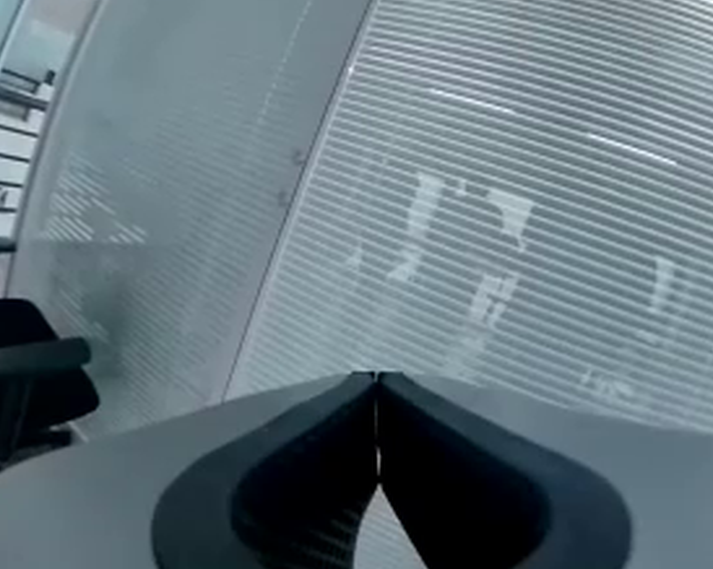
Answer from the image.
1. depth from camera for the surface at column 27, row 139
Measured from the camera, the surface at column 27, row 139 is 1.975 m away.
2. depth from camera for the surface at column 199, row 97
Measured from the camera, the surface at column 199, row 97 is 0.948 m away.
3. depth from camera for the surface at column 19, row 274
Measured from the camera, the surface at column 19, row 274 is 1.317 m away.
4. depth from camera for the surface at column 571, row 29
Measured from the camera, the surface at column 571, row 29 is 0.628 m away.
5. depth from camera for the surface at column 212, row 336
Measured from the camera, the surface at column 212, row 336 is 0.981 m away.
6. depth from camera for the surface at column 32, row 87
Measured from the camera, the surface at column 32, row 87 is 1.810 m away.
